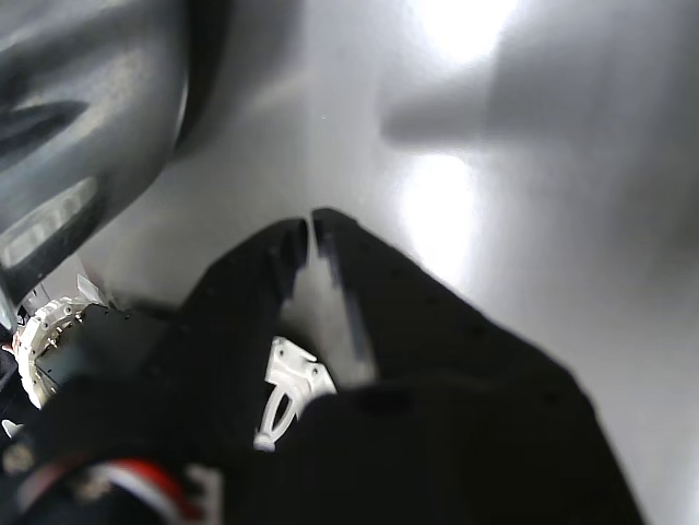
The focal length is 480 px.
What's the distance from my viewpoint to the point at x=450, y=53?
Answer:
Looks like 4.2 in.
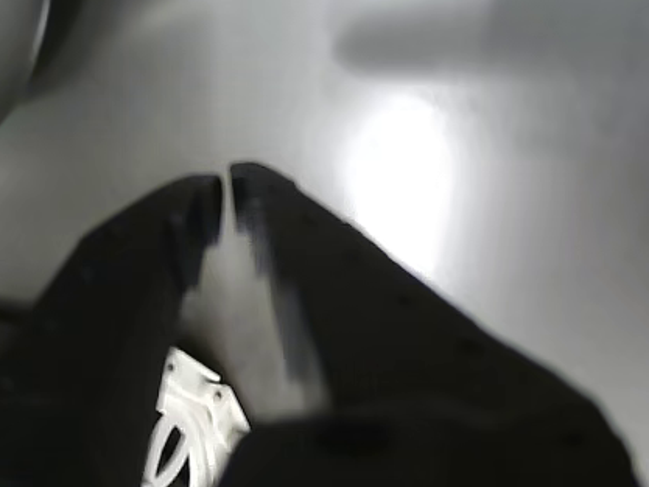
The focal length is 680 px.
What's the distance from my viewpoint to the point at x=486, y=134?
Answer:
Looks like 5.1 in.
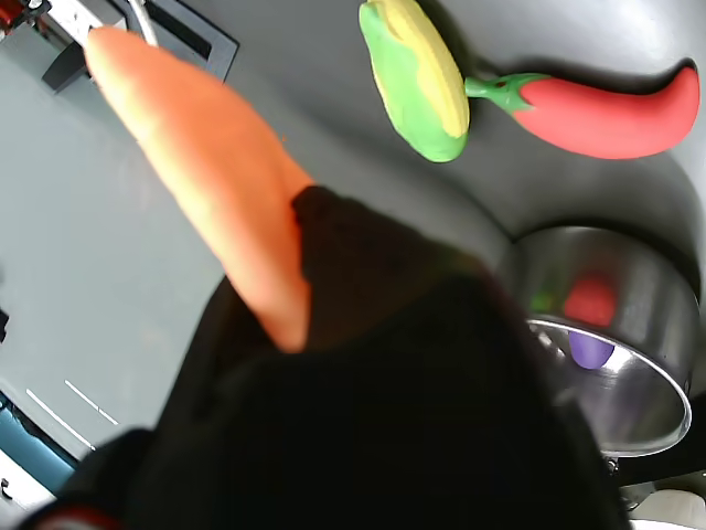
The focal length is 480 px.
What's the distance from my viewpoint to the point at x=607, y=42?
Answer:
Looks like 7.5 in.
